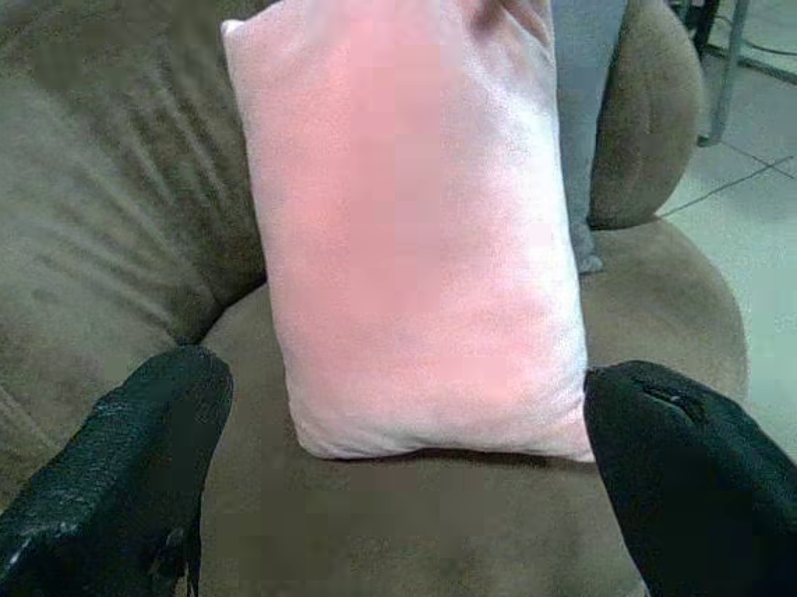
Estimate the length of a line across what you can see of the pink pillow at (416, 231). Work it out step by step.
True size ≈ 24.1 cm
Edge pixels: (264, 248), (565, 216)
Size in the image = √((565 − 264)² + (248 − 216)²) = 303 px
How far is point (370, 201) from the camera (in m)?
0.427
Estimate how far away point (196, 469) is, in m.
0.084
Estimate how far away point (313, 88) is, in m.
0.416
